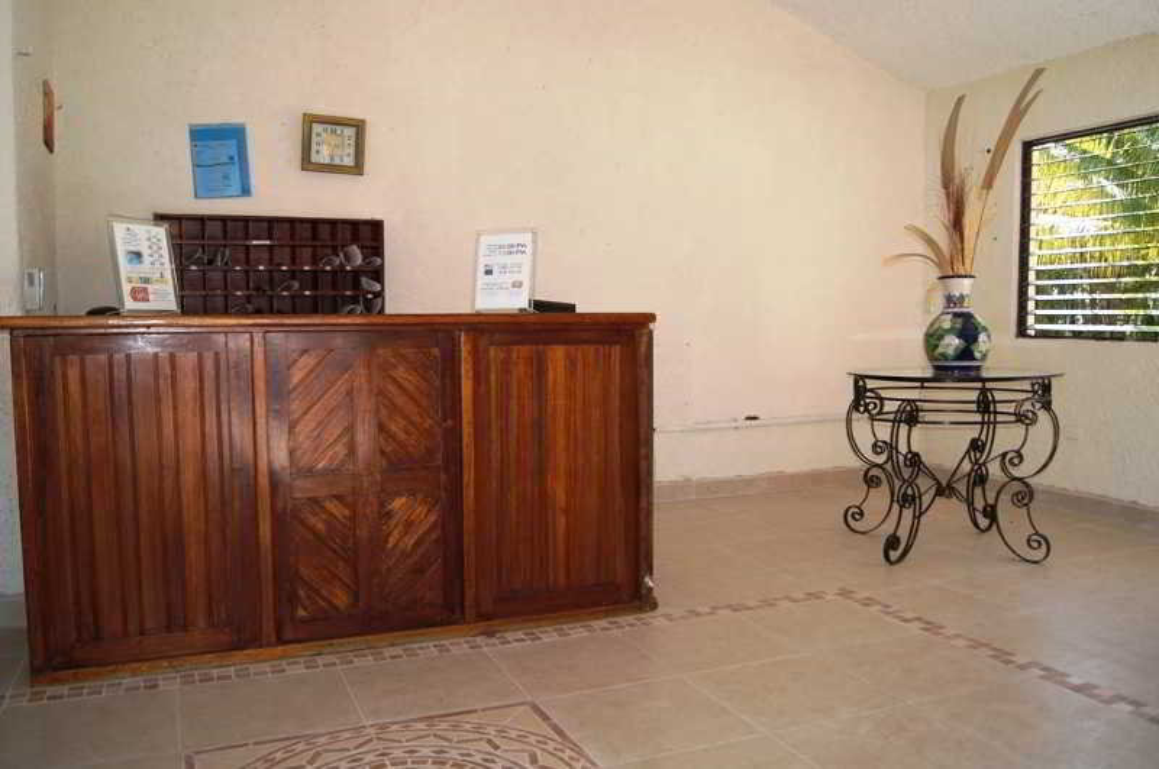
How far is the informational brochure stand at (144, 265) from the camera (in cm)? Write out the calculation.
Opposite edges: (139, 219), (150, 312)
True size across the line of sight ~ 29.9 cm
Apparent size = sqrt((150 - 139)**2 + (312 - 219)**2) = 94 px
Focal length ~ 960 px
Distance = focal length * true size / apparent size = 960 * 29.9 / 94 = 305.4 cm
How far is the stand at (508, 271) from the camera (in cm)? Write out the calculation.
Opposite edges: (504, 231), (504, 311)
True size across the line of sight ~ 29.5 cm
Apparent size = 311 - 231 = 80 px
Distance = focal length * true size / apparent size = 960 * 29.5 / 80 = 354.0 cm
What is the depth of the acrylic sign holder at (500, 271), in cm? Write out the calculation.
Opposite edges: (504, 231), (504, 311)
True size across the line of sight ~ 29.5 cm
Apparent size = 311 - 231 = 80 px
Distance = focal length * true size / apparent size = 960 * 29.5 / 80 = 354.0 cm
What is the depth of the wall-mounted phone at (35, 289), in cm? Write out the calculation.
Opposite edges: (34, 267), (34, 311)
True size across the line of sight ~ 16.2 cm
Apparent size = 311 - 267 = 44 px
Distance = focal length * true size / apparent size = 960 * 16.2 / 44 = 353.5 cm
